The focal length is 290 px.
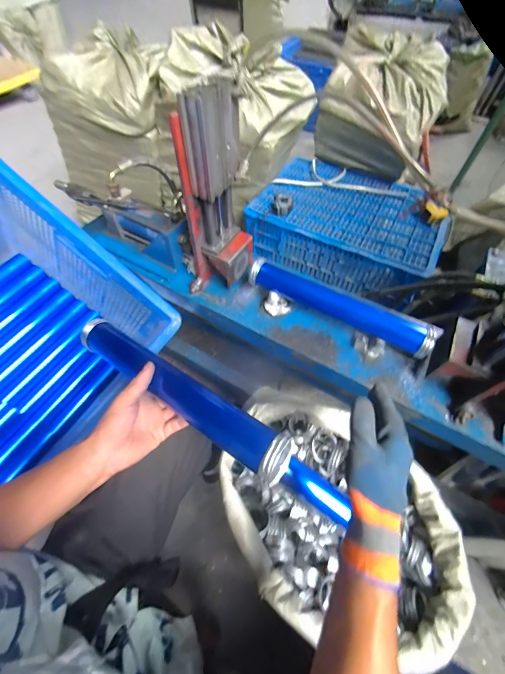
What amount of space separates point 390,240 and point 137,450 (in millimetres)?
910

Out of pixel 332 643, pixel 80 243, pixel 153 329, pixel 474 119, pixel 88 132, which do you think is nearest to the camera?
pixel 332 643

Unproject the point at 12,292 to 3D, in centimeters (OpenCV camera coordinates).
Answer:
(-73.9, -13.7, 87.9)

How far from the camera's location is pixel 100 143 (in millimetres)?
965

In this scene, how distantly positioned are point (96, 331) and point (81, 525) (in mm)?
289

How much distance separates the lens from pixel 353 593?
0.878 feet

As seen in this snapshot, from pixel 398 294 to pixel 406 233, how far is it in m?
0.262

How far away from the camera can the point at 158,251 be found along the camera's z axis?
24.32 inches

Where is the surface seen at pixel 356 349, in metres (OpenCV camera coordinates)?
(0.202, 0.024, 0.553)

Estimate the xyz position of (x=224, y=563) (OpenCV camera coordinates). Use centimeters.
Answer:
(-7.5, 59.4, 74.8)

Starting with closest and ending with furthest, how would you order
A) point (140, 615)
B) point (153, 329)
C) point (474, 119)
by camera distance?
point (140, 615)
point (153, 329)
point (474, 119)

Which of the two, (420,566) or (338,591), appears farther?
(420,566)

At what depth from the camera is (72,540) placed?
16.14 inches

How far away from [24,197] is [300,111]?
75.2cm

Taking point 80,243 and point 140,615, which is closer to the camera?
point 140,615

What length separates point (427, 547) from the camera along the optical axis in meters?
0.484

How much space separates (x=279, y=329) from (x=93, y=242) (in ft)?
1.521

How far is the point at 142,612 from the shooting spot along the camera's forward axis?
0.382m

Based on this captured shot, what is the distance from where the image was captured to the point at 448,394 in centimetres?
51.3

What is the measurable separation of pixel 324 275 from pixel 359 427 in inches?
30.84

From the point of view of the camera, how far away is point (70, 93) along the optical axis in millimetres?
821

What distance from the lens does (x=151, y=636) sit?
1.212ft
